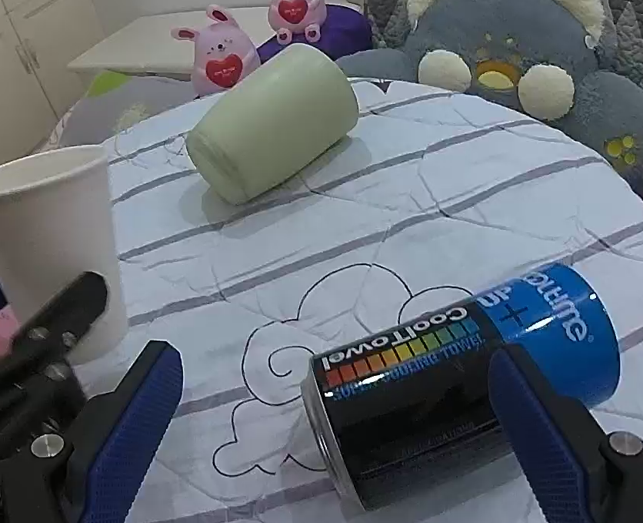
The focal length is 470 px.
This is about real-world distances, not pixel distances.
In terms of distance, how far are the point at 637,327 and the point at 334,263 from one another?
0.559ft

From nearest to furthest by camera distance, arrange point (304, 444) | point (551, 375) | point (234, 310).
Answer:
point (551, 375)
point (304, 444)
point (234, 310)

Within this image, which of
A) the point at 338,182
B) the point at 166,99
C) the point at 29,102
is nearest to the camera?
the point at 338,182

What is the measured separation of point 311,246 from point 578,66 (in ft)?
2.047

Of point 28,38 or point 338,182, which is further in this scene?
point 28,38

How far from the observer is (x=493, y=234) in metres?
0.259

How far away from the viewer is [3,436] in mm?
97

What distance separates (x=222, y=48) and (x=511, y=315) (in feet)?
2.114

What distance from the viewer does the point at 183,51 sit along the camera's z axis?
120.9 cm

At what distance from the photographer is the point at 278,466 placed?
198 millimetres

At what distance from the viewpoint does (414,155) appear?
0.320 meters

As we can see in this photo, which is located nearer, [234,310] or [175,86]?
[234,310]

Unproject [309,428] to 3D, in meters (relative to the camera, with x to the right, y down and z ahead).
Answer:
(-0.006, 0.076, 0.208)

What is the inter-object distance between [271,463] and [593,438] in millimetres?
154

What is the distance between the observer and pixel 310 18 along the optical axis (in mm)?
815

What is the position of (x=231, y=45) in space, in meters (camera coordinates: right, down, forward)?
(-0.139, -0.327, 0.663)

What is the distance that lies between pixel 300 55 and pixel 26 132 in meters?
1.875

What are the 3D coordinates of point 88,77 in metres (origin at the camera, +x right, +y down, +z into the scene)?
(-0.824, -0.627, 1.429)

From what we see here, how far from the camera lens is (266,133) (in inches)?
11.42

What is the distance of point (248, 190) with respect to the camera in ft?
0.983

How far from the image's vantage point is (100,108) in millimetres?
1141

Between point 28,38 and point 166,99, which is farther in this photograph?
point 28,38
